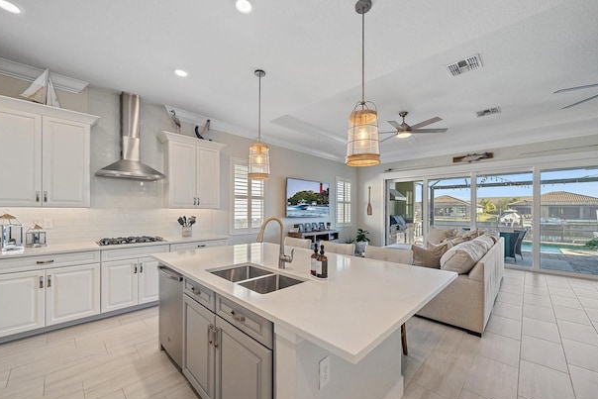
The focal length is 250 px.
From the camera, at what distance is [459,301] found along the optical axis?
8.73ft

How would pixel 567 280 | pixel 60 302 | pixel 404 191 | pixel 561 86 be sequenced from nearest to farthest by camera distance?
pixel 60 302 → pixel 561 86 → pixel 567 280 → pixel 404 191

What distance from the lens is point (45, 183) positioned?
2833 millimetres

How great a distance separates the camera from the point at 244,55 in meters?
2.59

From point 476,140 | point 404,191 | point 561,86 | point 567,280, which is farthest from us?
point 404,191

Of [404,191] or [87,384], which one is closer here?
[87,384]

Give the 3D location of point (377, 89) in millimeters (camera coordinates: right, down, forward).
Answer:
(1113, -1538, 3468)

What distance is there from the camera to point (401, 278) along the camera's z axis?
1641 millimetres

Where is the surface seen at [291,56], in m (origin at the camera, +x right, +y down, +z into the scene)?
(-0.07, -1.46, 2.57)

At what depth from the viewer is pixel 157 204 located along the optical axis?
389cm

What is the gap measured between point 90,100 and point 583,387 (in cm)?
581

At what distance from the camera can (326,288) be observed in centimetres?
144

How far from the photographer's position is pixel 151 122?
12.6 ft

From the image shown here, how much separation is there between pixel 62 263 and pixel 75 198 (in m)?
0.78

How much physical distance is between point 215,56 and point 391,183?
600 centimetres

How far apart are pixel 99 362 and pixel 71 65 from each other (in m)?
3.11

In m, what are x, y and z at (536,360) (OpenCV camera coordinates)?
(2.11, 1.44, 2.12)

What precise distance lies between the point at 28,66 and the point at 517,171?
27.0ft

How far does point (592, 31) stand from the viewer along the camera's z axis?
89.1 inches

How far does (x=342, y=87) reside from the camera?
3141mm

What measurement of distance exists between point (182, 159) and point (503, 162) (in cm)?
647

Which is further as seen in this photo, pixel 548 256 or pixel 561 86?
pixel 548 256

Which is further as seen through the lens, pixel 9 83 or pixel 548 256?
pixel 548 256
